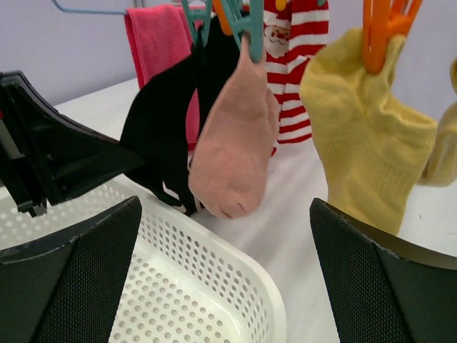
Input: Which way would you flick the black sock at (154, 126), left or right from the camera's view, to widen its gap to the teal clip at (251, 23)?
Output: Left.
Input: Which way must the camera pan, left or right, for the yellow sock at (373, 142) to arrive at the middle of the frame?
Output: Right.
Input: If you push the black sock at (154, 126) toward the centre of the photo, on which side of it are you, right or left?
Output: Left.
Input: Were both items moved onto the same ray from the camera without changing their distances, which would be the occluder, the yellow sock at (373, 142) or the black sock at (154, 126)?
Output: The yellow sock.
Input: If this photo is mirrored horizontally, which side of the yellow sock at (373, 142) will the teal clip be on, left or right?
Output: Right.
